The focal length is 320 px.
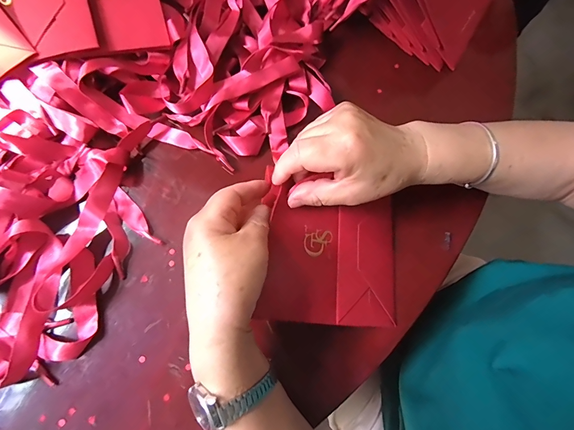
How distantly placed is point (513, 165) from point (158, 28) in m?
0.381

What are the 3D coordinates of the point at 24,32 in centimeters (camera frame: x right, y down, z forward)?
(-26.7, -18.6, 32.8)

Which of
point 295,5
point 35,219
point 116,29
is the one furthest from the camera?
point 295,5

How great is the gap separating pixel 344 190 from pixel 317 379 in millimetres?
176

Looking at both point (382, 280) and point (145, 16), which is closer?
point (382, 280)

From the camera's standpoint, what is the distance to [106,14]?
347 millimetres

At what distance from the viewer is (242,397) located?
0.209 metres

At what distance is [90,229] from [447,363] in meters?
0.355

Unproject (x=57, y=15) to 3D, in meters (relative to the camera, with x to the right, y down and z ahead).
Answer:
(-0.234, -0.203, 0.329)

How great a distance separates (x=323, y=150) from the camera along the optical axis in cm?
22.9

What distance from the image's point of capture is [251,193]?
263mm

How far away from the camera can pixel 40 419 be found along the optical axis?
27.2 cm

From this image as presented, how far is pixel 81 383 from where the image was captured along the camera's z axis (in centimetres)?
28.0

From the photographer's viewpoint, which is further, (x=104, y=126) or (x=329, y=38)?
(x=329, y=38)

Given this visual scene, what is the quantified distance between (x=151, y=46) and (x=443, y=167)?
328 mm

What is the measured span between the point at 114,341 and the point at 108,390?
0.129 feet

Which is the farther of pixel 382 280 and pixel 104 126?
pixel 104 126

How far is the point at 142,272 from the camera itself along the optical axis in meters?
0.314

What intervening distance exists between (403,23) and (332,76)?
0.324 feet

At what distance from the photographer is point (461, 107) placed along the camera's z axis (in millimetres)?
415

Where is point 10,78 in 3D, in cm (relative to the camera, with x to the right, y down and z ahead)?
(-28.0, -13.9, 32.7)

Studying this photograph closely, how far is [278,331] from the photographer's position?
294mm

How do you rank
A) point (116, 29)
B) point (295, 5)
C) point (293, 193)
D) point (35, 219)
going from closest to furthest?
1. point (293, 193)
2. point (35, 219)
3. point (116, 29)
4. point (295, 5)
